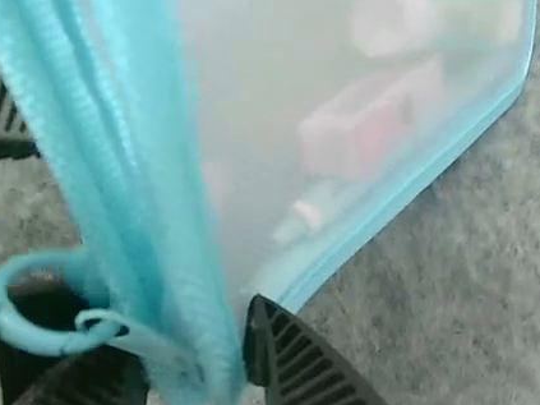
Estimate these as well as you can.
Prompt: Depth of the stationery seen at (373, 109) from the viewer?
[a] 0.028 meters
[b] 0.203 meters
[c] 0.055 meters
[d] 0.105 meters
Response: b

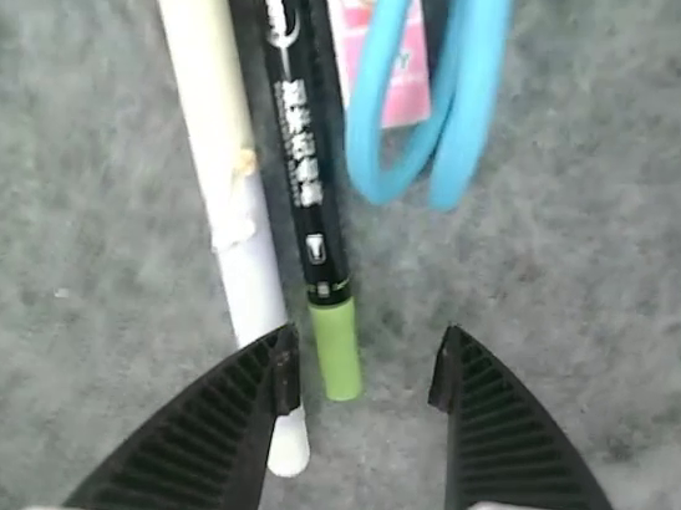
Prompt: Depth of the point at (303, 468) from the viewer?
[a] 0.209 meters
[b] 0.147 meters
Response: b

